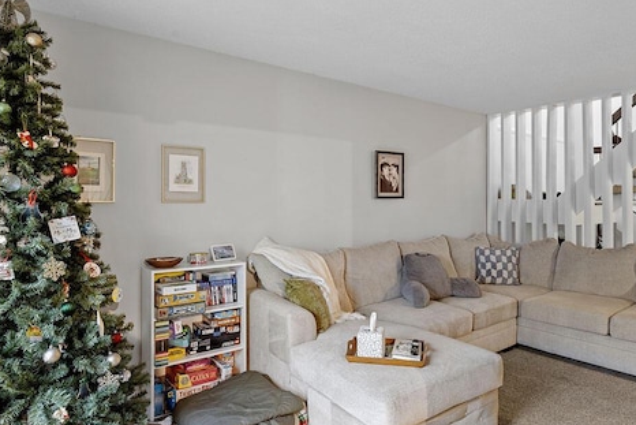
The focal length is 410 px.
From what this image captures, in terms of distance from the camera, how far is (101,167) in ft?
8.60

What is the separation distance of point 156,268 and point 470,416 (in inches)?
78.9

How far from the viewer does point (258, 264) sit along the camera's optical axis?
2.99 meters

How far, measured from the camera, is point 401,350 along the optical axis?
2.19m

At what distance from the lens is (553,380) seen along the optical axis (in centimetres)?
302

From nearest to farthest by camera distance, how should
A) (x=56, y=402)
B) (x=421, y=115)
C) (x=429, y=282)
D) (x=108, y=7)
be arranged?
1. (x=56, y=402)
2. (x=108, y=7)
3. (x=429, y=282)
4. (x=421, y=115)

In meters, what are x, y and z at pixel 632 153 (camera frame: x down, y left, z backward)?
(-0.58, -3.13, -3.94)

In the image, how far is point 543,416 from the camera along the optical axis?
2.52 meters

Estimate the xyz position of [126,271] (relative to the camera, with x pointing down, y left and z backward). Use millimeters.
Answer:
(378, 1235, -2720)

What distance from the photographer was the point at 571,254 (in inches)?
157

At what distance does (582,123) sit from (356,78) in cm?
258

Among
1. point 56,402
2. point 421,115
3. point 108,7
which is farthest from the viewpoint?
point 421,115

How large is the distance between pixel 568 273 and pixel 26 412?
4.24 meters

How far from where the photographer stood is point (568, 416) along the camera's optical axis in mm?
2519

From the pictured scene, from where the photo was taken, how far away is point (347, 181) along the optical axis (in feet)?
12.6

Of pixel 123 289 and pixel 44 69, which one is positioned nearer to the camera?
pixel 44 69

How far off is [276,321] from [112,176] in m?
1.38

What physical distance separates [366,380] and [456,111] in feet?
12.3

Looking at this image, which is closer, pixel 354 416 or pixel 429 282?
pixel 354 416

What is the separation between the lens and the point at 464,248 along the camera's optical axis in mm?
4355

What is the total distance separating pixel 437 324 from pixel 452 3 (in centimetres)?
214

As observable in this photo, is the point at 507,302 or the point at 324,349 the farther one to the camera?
the point at 507,302

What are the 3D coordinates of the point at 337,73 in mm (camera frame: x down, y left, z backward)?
(-1200, -176, -3505)
